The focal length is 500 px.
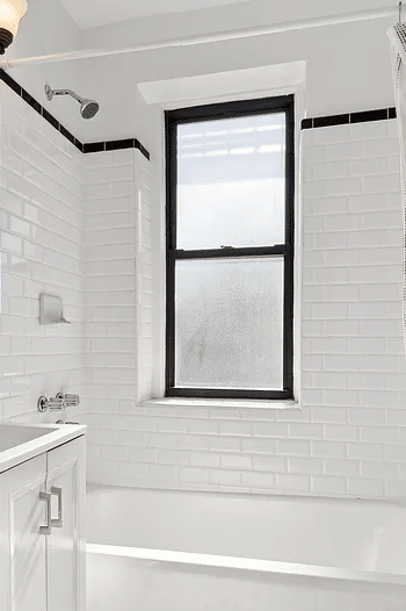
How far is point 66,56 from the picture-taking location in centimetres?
189

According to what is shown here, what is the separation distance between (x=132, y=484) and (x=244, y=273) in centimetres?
132

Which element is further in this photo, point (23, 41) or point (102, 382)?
point (102, 382)

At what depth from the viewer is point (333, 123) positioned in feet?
8.30

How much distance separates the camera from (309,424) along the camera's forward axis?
248 centimetres

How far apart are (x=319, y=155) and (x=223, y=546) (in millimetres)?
1983

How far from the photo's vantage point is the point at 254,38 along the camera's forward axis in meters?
2.64

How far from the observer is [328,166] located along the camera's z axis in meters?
2.53

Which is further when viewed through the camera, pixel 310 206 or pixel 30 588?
pixel 310 206

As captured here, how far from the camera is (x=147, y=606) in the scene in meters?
1.59

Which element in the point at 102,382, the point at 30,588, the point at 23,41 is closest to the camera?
the point at 30,588

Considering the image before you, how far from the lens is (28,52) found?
2228 mm

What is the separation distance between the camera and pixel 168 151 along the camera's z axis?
9.92ft

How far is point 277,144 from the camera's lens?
290 cm

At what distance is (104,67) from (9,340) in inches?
66.1

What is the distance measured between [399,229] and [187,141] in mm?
1311

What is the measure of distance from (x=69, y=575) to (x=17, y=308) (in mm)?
1050

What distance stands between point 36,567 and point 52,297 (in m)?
1.29

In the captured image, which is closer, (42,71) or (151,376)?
(42,71)

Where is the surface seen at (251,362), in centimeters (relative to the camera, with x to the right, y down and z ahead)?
(27, 33, 280)

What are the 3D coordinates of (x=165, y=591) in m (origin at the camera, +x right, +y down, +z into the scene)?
(-0.12, 0.95, 1.57)

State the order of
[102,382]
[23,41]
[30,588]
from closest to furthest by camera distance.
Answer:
[30,588] < [23,41] < [102,382]

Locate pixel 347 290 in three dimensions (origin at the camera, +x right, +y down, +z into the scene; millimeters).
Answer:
(698, -63, 2484)
